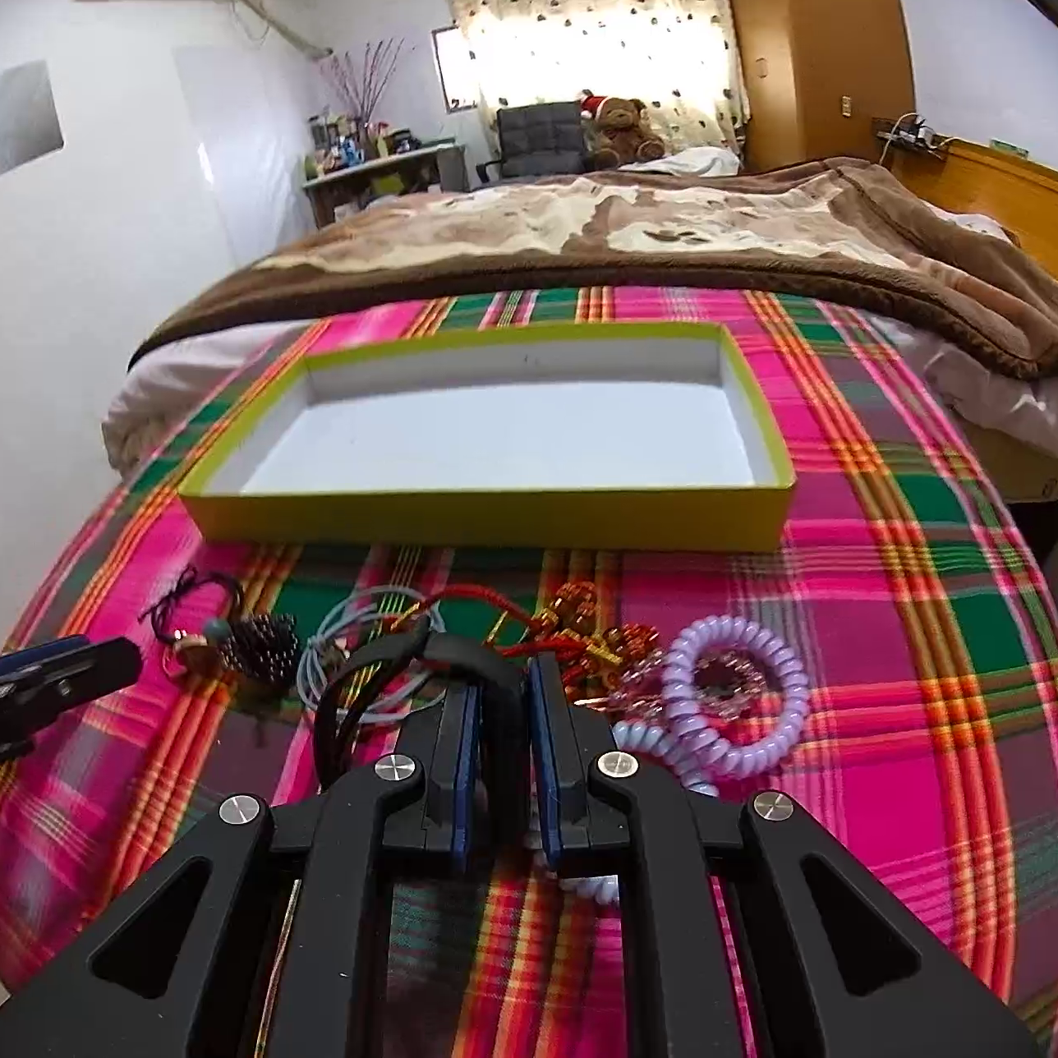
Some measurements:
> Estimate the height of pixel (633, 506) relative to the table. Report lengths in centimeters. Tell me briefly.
Its height is 2.5 cm.
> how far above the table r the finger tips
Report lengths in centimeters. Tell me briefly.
I'd estimate 3.0 cm.
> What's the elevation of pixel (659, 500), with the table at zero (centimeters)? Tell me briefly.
It's 2.7 cm up.
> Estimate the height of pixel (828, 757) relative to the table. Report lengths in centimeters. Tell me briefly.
Its height is 0.0 cm.
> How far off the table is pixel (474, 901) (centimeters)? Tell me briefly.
It's 0.0 cm up.
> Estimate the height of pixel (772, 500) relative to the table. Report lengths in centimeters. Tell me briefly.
Its height is 2.8 cm.
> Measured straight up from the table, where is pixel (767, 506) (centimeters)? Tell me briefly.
It's 2.5 cm up.
